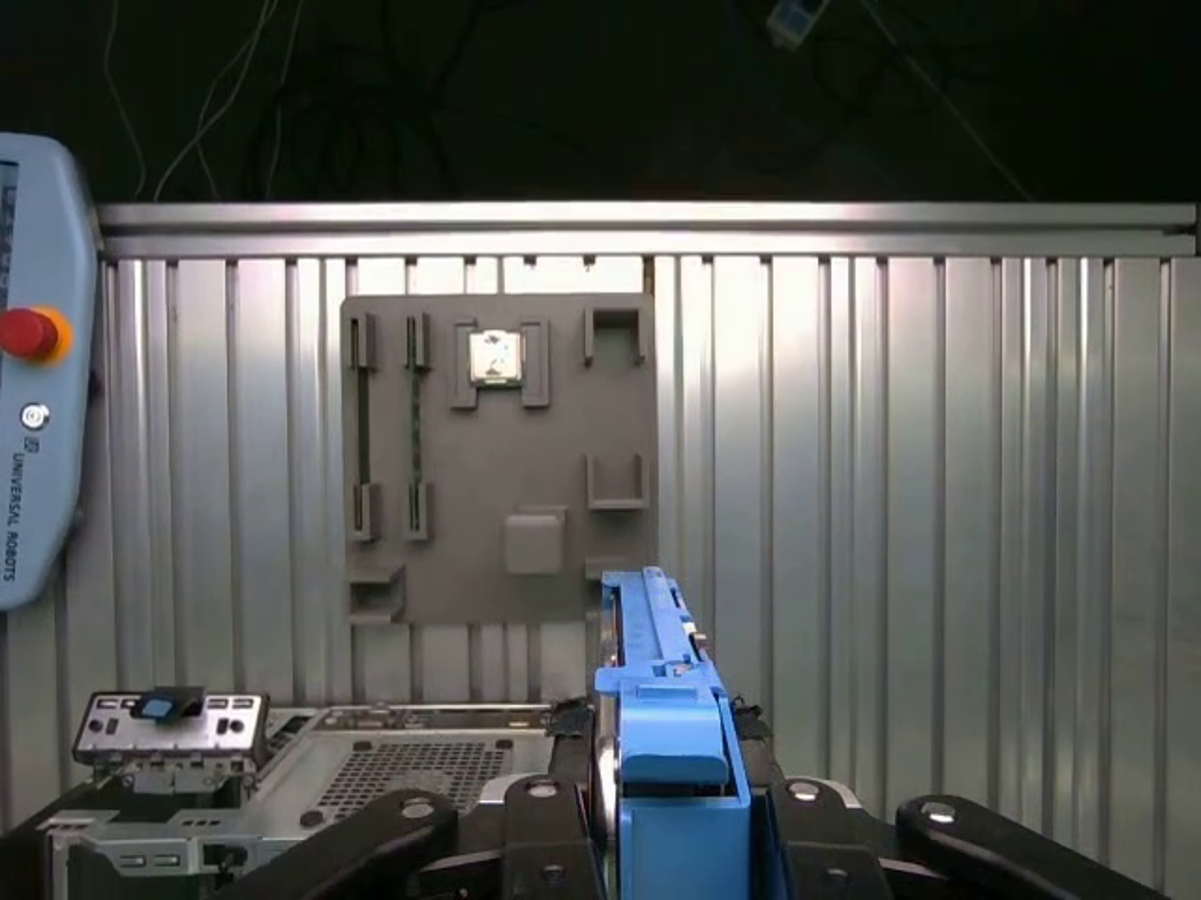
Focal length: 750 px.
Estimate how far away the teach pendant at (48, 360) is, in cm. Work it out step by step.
Actual span ≈ 27.2 cm
Opposite edges: (48, 141), (48, 578)
Span in the image = 578 - 141 = 437 px
Depth = focal length · actual span / span in the image = 750 · 27.2 / 437 = 46.7 cm
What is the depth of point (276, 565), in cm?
49.7
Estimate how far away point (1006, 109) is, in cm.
133.6
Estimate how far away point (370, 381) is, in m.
0.486
